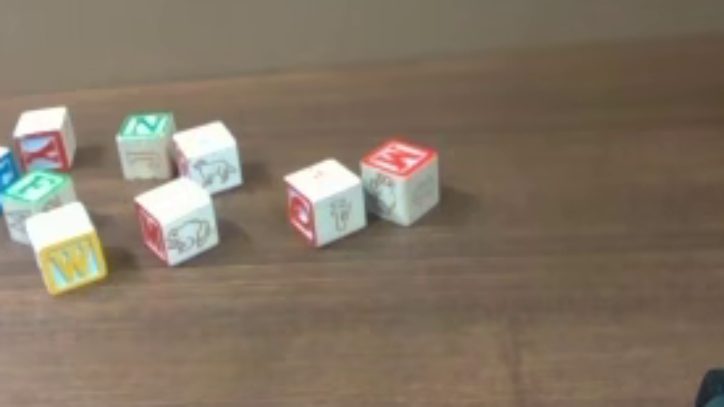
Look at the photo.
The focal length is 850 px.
- Would the yellow cube at (x=61, y=229) have to move leftward in the picture to reach its centre? Format: JSON
- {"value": "no"}
- For someone opposite the camera, to bring the pale whitish wooden letter cube at (x=323, y=187) closer to the yellow cube at (x=61, y=229), should I say move it to your right or left? Format: JSON
- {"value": "right"}
